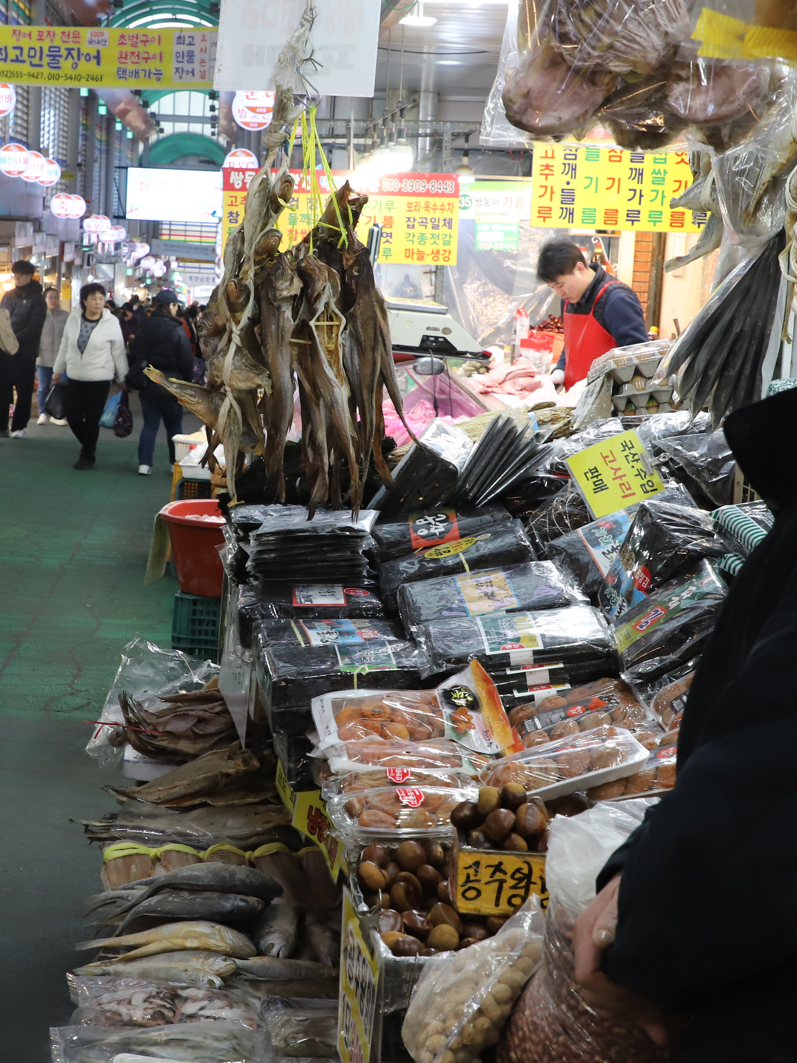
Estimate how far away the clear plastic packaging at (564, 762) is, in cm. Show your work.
Edges: (484, 782), (636, 737)
Physical size ~ 32.1 cm
Size in pixels = sqrt((636 - 484)**2 + (782 - 737)**2) = 159 px
Focal length ~ 1370 px
Distance from the camera = focal length * physical size / size in pixels = 1370 * 32.1 / 159 = 276.6 cm
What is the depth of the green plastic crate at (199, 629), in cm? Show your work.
Edges: (196, 595), (196, 658)
Physical size ~ 28.1 cm
Size in pixels = 658 - 595 = 63 px
Distance from the camera = focal length * physical size / size in pixels = 1370 * 28.1 / 63 = 611.1 cm
